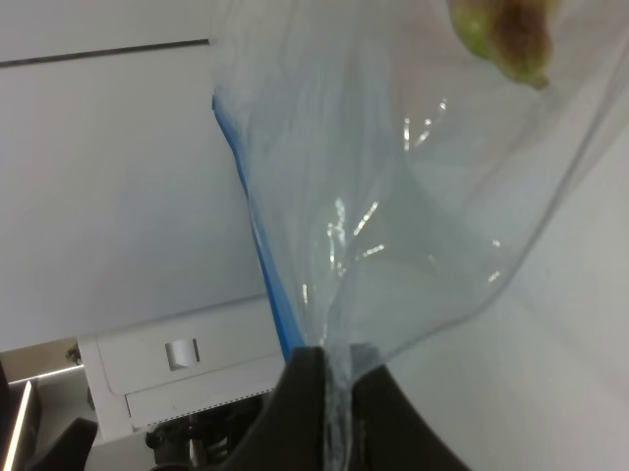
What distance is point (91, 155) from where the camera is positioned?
642 millimetres

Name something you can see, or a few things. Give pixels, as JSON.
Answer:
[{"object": "blue strip", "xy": [279, 303]}]
